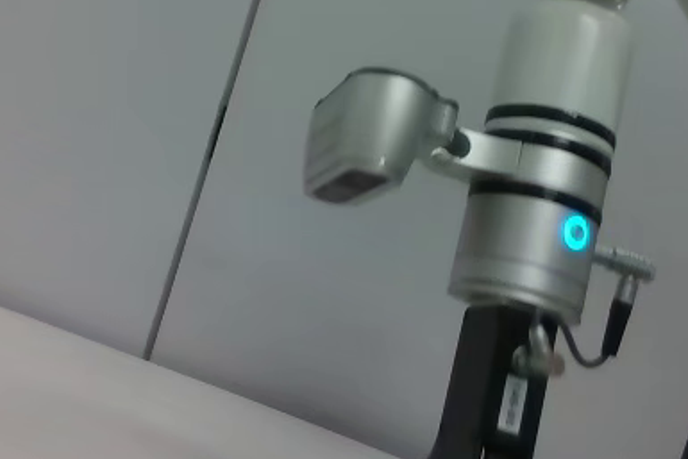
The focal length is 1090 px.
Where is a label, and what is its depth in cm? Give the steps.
Position in the image: (517, 384)
Edge pixels: (507, 432), (516, 378)
Size in pixels = sqrt((516 - 507)^2 + (432 - 378)^2) = 55 px
Physical size: about 2.5 cm
Depth = focal length * physical size / size in pixels = 1090 * 2.5 / 55 = 49.5 cm
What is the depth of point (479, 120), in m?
0.79
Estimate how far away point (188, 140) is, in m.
0.84
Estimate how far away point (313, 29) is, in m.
0.81
